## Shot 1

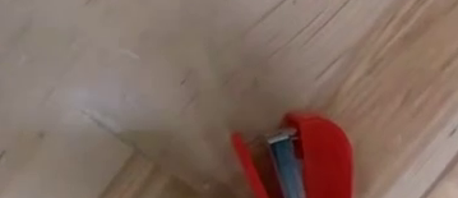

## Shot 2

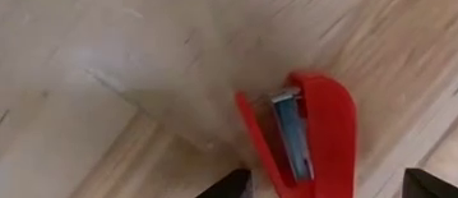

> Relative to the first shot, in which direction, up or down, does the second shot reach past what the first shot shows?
Down
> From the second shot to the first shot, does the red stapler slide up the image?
No
